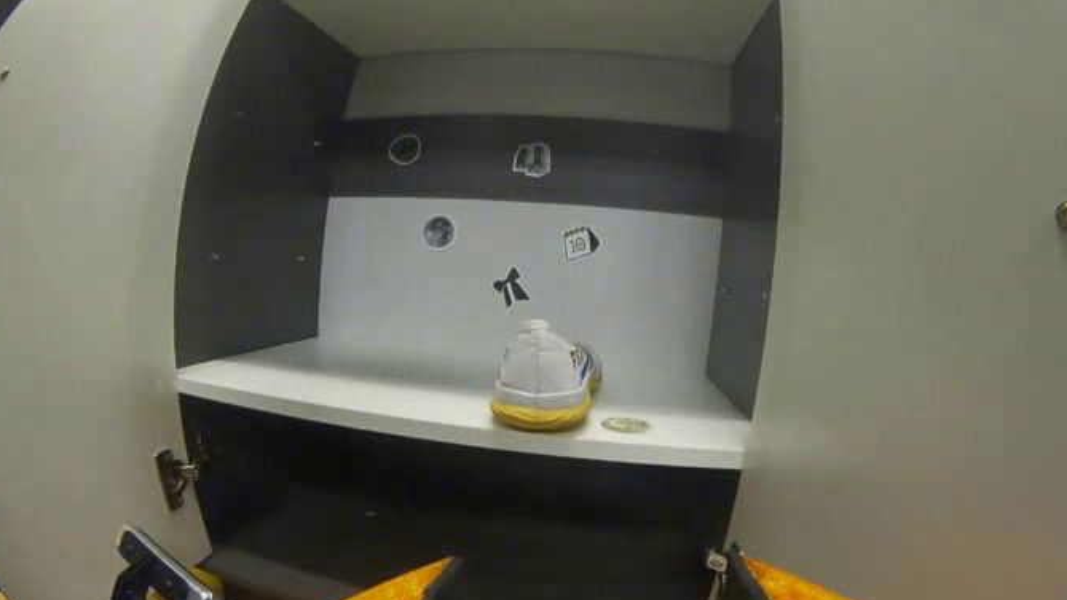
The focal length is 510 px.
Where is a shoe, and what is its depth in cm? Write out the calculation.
Position in the image: (549, 378)
Endpoints: (503, 362), (590, 402)
Span in the image = sqrt((590 - 503)^2 + (402 - 362)^2) = 96 px
Physical span ≈ 6.4 cm
Depth = focal length * physical span / span in the image = 510 * 6.4 / 96 = 34.0 cm
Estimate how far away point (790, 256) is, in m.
0.282
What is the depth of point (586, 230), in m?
0.567
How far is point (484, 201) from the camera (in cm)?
56.1
